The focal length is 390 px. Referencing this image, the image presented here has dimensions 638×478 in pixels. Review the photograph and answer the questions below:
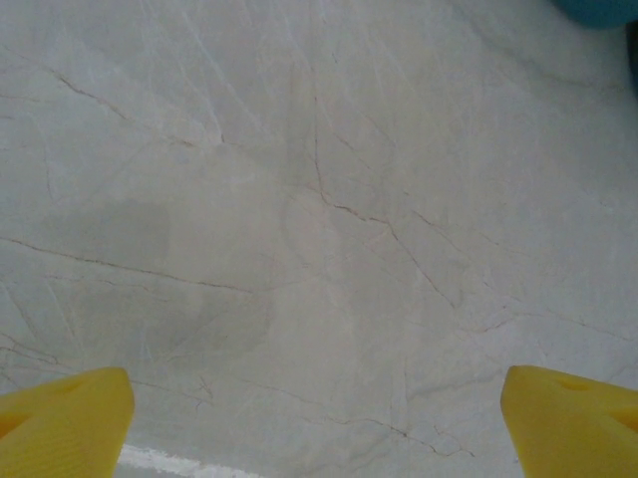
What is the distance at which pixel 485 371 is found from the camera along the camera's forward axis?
0.212 meters

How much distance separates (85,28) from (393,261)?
0.489ft

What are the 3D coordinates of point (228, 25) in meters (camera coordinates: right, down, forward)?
(-0.032, -0.082, 0.148)

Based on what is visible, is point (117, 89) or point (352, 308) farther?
point (352, 308)

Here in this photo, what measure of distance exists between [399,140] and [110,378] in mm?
151

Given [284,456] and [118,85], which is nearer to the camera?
[118,85]

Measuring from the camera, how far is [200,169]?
0.475 feet

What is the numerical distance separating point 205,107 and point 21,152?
6.1 centimetres

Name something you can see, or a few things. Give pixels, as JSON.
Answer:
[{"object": "teal tub", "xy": [598, 10]}]

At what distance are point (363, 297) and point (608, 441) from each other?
11.8 centimetres

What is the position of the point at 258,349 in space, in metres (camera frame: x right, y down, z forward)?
(-0.022, 0.043, 0.156)

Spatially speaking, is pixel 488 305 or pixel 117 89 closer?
pixel 117 89

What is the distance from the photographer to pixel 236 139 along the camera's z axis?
0.150 m

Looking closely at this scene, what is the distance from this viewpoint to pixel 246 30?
0.151 metres

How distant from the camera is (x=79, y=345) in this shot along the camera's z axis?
12.9 centimetres

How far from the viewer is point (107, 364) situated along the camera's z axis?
0.435 feet

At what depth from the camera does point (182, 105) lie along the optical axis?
0.142 meters

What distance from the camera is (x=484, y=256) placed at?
0.210 meters
